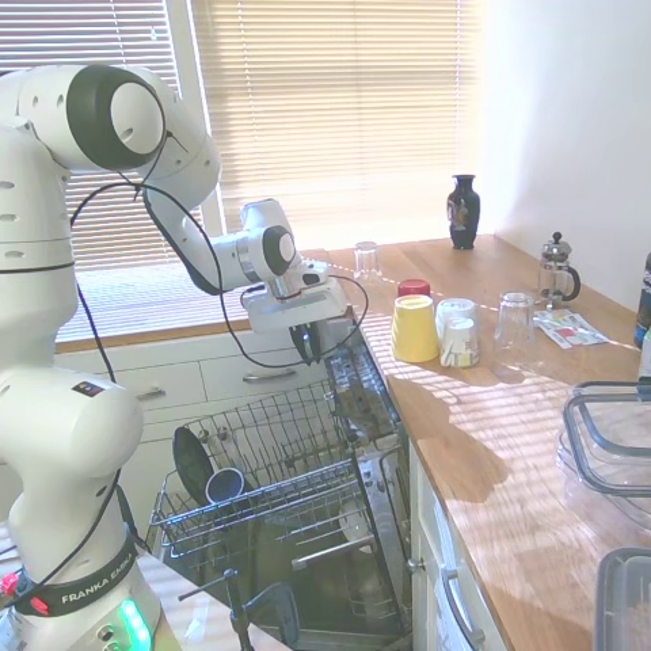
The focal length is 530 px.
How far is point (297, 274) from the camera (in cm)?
100.1
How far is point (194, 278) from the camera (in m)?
0.912
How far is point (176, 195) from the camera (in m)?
0.725
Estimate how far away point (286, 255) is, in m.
0.923
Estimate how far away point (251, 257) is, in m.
0.887
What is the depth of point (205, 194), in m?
0.740
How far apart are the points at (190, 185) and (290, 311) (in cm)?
38.8
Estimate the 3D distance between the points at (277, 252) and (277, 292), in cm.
13.4
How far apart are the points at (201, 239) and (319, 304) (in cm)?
25.6
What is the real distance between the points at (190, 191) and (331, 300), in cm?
38.1
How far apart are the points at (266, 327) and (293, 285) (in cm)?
12.5
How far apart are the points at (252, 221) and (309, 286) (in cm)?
16.8
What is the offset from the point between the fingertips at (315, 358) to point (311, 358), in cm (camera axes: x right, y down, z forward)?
-0.7, -0.1, -1.2
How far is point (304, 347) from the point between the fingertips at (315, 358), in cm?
3.8
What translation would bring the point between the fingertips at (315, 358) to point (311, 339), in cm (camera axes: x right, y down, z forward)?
-0.5, -4.1, -3.2
